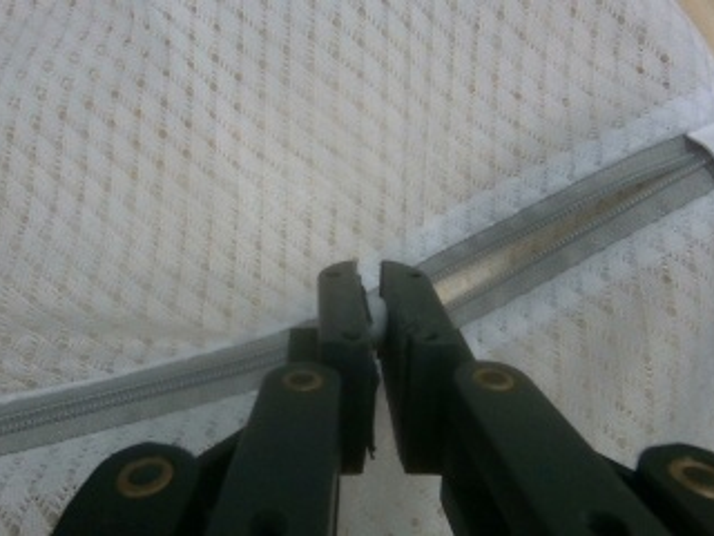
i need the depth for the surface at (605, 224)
5.9 inches
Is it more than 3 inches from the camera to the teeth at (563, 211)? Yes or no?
yes
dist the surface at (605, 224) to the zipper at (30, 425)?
6.2 inches
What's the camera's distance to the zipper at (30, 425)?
3.8 inches
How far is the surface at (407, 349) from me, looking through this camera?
2.9 inches
